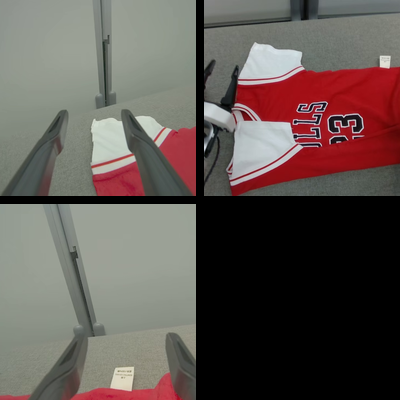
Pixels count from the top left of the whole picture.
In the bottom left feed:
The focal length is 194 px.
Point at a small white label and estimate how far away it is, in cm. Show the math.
Location: (122, 378)
Endpoints: (112, 376), (133, 379)
Size in pixels = √((133 − 112)² + (379 − 376)²) = 21 px
Physical size ≈ 2.5 cm
Distance from the camera = focal length × physical size / size in pixels = 194 × 2.5 / 21 = 23.1 cm
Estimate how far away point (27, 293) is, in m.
0.63
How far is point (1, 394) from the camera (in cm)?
24.7
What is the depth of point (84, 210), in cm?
52.2
